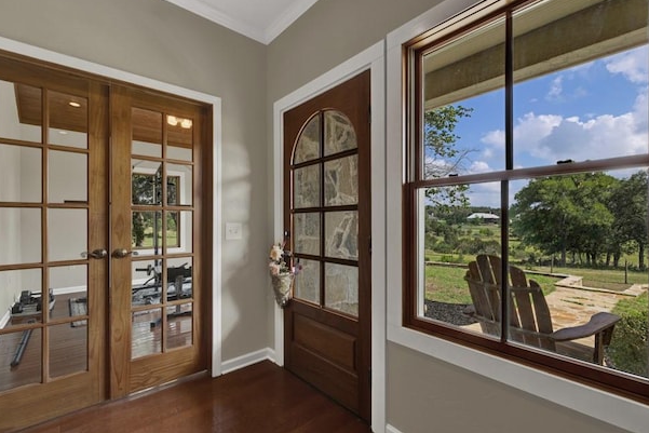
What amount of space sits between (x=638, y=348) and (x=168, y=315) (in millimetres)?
2610

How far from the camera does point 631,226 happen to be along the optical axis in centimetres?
97

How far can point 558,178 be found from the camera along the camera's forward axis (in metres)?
1.12

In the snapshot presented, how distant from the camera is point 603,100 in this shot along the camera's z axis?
1.03 m

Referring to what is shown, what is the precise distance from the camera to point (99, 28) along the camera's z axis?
6.44 feet

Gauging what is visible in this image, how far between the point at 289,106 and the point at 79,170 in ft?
4.94

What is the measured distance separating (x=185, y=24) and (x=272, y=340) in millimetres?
2638

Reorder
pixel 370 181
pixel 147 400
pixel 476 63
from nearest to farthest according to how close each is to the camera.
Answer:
pixel 476 63 → pixel 370 181 → pixel 147 400

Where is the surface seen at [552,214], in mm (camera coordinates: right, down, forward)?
(890, -8, 1144)

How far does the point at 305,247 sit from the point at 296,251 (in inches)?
4.8

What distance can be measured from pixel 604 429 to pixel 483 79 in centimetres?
142

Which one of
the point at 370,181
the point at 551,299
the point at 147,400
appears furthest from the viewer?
the point at 147,400

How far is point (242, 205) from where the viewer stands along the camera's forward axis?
257 centimetres

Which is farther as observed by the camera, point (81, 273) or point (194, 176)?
point (194, 176)

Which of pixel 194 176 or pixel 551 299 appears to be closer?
pixel 551 299

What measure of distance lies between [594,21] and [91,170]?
2.72 meters

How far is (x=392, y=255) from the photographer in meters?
1.65

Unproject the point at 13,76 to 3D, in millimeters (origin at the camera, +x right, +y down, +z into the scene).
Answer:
(-1802, -815, 1791)

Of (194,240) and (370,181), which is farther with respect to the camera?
(194,240)

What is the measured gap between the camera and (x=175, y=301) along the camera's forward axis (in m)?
2.33

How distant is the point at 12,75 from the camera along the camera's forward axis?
1.79 m

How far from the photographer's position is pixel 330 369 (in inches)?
81.6

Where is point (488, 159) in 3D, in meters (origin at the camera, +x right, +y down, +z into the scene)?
(0.75, -0.26, 1.35)
